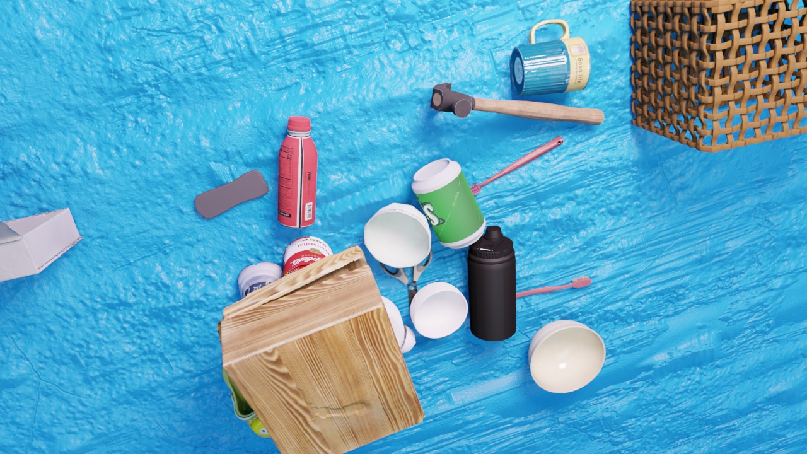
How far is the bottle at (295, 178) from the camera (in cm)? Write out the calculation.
Opposite edges: (299, 115), (296, 228)
Physical size ≈ 18.2 cm
Size in the image = √((299 − 296)² + (228 − 115)²) = 113 px
Focal length ≈ 580 px
Distance from the camera = focal length × physical size ÷ size in the image = 580 × 18.2 ÷ 113 = 93.4 cm
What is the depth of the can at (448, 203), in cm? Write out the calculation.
Opposite edges: (428, 163), (468, 246)
Physical size ≈ 15.7 cm
Size in the image = √((468 − 428)² + (246 − 163)²) = 92 px
Distance from the camera = focal length × physical size ÷ size in the image = 580 × 15.7 ÷ 92 = 99.0 cm
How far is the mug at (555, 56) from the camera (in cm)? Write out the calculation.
Opposite edges: (510, 59), (590, 59)
Physical size ≈ 12.7 cm
Size in the image = 590 − 510 = 80 px
Distance from the camera = focal length × physical size ÷ size in the image = 580 × 12.7 ÷ 80 = 92.1 cm
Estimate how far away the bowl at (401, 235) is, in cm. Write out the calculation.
Opposite edges: (363, 235), (431, 235)
Physical size ≈ 11.6 cm
Size in the image = 431 − 363 = 68 px
Distance from the camera = focal length × physical size ÷ size in the image = 580 × 11.6 ÷ 68 = 98.9 cm
